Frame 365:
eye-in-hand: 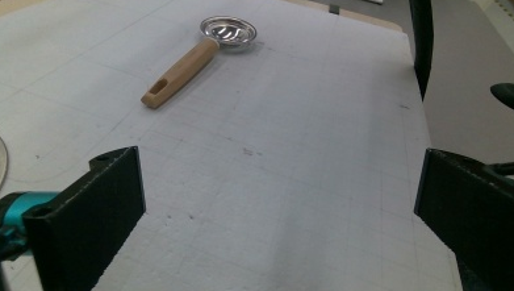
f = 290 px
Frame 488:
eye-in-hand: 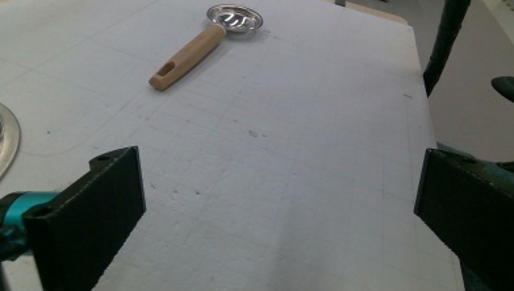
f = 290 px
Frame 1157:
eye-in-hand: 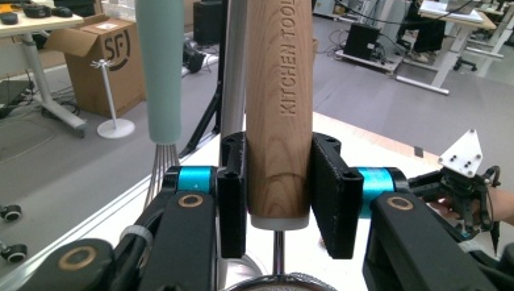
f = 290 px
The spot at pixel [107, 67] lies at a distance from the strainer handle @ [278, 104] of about 176 cm.
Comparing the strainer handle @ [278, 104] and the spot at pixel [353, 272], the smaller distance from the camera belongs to the strainer handle @ [278, 104].
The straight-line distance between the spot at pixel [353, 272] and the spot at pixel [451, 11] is 286 cm.
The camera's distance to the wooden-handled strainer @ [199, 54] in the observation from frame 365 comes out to 30 cm.
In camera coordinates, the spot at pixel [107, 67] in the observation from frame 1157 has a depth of 157 cm.
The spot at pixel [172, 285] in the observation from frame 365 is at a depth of 16 cm.
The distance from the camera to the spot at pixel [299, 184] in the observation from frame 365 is 22 cm.
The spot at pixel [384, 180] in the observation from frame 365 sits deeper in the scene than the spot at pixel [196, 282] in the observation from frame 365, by 8 cm.
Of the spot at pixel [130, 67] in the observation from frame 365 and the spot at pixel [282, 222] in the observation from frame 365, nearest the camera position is the spot at pixel [282, 222] in the observation from frame 365.
